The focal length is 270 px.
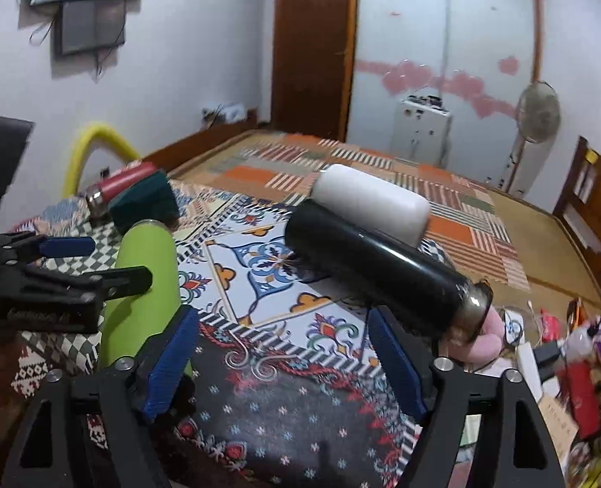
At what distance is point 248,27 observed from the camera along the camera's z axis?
1887mm

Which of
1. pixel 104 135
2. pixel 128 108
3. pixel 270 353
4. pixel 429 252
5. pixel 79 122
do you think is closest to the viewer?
pixel 270 353

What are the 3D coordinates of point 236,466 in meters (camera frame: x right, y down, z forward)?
(-0.039, 0.147, 0.127)

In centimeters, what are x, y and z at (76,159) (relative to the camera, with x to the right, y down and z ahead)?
(-108.4, -41.6, 91.3)

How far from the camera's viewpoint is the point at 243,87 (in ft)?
7.32

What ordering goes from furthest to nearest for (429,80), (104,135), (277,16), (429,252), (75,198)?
(277,16) > (429,80) > (104,135) > (75,198) > (429,252)

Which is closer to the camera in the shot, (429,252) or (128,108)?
(429,252)

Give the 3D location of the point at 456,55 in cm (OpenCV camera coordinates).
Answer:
(119.4, -138.7, 136.7)

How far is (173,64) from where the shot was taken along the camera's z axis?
132.4 cm

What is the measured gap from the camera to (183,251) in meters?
0.29

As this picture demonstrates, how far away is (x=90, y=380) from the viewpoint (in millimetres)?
57

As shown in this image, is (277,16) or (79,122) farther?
(277,16)

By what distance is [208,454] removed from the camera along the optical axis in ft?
0.43

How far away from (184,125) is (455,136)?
2.07 meters

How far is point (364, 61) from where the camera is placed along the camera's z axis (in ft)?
5.50

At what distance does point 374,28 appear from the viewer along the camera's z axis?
148.3 centimetres

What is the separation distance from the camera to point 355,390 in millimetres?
181

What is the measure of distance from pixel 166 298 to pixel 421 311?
0.20 m

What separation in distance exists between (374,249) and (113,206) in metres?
0.31

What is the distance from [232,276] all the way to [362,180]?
17.9 centimetres

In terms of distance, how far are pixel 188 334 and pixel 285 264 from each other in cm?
19.7

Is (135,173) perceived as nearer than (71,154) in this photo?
Yes

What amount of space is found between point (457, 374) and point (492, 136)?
2309 mm
